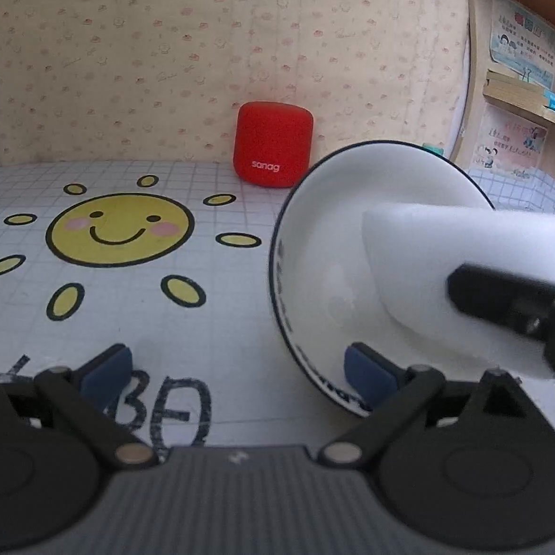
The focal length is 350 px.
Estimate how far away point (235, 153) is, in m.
0.342
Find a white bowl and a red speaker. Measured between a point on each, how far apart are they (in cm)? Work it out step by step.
White bowl: at (330, 242), depth ≈ 14.4 cm
Red speaker: at (272, 145), depth ≈ 31.4 cm
Difference in the image plane ≈ 10.3 cm
Depth difference = 31.4 - 14.4 = 17.0 cm
Distance = √(difference in the image plane² + depth difference²) = √(10.3² + 17.0²) = 19.9 cm
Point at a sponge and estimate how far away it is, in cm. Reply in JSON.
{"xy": [467, 251], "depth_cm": 10.3}
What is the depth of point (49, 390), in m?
0.081
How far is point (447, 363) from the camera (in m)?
0.122
